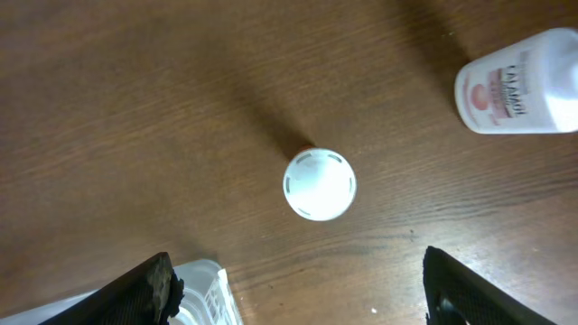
Prompt: Jaw opening for the white cap near (320, 183)?
Response: 3.5 cm

Prompt: Which has the lower depth value, the white bottle near (517, 85) or the white cap near (320, 183)?
Response: the white cap

